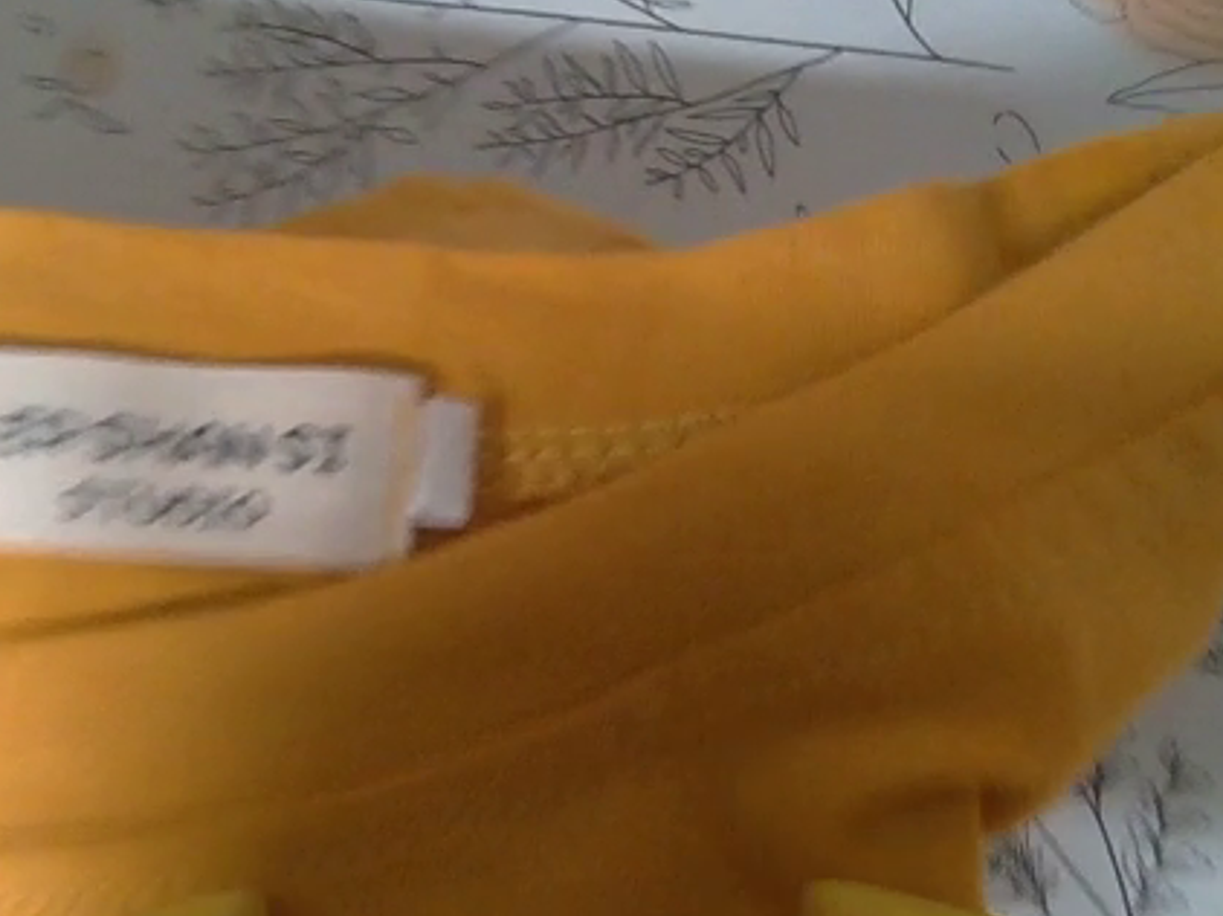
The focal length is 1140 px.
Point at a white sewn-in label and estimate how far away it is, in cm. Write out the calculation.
Position in the image: (181, 456)
Edge pixels: (192, 565), (203, 362)
Apparent span = sqrt((203 - 192)^2 + (565 - 362)^2) = 203 px
Physical span ≈ 1.8 cm
Depth = focal length * physical span / apparent span = 1140 * 1.8 / 203 = 10.1 cm
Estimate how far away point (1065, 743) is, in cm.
10.4
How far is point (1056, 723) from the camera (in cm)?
10.3
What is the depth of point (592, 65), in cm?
17.4
